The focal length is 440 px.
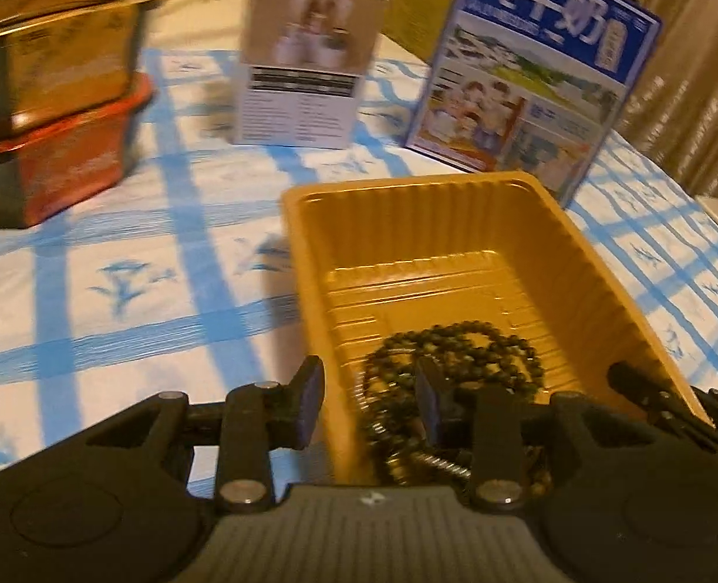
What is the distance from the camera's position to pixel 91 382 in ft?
0.748

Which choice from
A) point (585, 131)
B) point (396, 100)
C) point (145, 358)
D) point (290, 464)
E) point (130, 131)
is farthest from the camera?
point (396, 100)

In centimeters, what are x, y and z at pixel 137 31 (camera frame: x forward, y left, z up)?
(26.4, 17.5, 19.8)

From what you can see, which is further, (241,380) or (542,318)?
(542,318)

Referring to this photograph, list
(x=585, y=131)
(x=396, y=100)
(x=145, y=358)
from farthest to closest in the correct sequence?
(x=396, y=100)
(x=585, y=131)
(x=145, y=358)

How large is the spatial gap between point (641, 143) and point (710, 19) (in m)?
0.662

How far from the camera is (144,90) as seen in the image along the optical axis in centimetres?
32.4

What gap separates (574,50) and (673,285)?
327mm

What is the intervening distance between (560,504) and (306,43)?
425 mm

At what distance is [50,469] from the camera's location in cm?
5.8

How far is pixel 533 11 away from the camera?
0.366 m

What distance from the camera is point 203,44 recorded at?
24.95 inches

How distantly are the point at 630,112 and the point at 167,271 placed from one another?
195.5 cm

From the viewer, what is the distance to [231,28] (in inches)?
27.72

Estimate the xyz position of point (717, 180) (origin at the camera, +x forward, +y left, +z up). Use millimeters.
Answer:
(1218, -1372, 396)

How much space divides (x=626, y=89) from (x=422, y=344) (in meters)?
0.379

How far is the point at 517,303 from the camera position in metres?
0.343

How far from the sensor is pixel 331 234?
32.7 centimetres

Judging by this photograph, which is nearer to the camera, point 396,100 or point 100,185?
point 100,185

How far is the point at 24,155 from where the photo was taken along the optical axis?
0.791 ft

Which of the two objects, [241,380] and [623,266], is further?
[623,266]

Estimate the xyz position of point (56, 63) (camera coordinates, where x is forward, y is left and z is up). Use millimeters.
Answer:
(221, 216, 155)

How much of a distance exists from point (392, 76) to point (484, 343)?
1.891 feet
